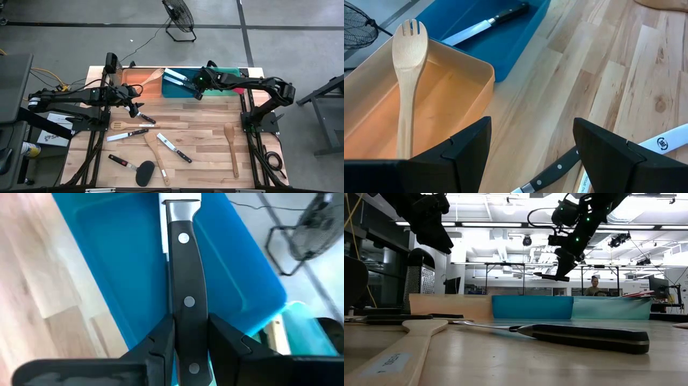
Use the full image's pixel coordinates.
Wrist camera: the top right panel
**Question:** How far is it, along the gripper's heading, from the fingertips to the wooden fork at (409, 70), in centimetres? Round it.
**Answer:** About 16 centimetres.

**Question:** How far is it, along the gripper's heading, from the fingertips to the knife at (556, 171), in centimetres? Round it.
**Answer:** About 10 centimetres.

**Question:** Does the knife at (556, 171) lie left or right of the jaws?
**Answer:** Should be right.

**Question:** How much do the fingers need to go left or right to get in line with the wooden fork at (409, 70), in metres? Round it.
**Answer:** Roughly 0.17 metres to the left.

